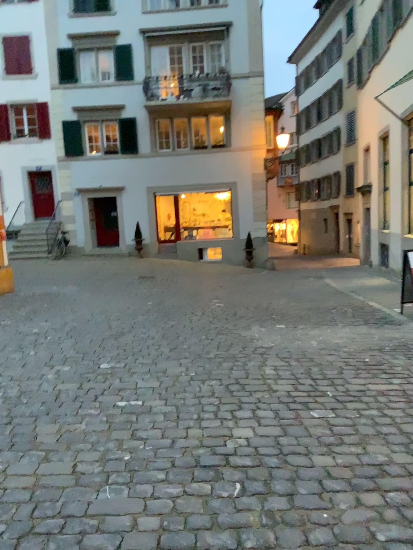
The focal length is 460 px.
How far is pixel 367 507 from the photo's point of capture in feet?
6.94

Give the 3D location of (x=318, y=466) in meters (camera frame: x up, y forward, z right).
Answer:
(-1.06, 2.45, 0.61)

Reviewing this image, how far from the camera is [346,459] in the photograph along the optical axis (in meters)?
2.53

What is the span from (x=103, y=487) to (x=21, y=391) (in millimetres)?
1613

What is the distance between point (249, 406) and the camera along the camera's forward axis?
329 cm

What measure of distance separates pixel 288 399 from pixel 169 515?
1.57 meters

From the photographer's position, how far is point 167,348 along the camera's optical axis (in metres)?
4.82

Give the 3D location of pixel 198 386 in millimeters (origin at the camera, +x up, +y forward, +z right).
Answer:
(-957, 3697, -62)

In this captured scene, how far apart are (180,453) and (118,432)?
489 millimetres

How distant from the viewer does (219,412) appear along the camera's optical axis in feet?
10.4

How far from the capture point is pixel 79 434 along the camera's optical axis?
2836 mm

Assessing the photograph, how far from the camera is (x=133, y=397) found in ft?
11.3

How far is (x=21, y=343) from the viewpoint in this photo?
15.8 feet

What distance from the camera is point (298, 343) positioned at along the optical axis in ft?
16.3

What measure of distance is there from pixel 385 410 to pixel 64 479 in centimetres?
220

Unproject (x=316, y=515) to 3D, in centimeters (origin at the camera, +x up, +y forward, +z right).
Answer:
(-111, 205, 50)
